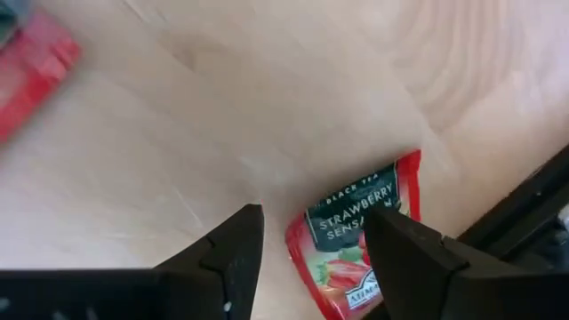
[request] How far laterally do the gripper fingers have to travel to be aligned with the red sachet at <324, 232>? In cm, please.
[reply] Right by 0.6 centimeters
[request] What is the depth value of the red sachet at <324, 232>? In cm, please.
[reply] Approximately 12.4 centimeters
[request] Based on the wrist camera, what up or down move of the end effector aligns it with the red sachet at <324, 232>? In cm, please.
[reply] Down by 1.6 centimeters
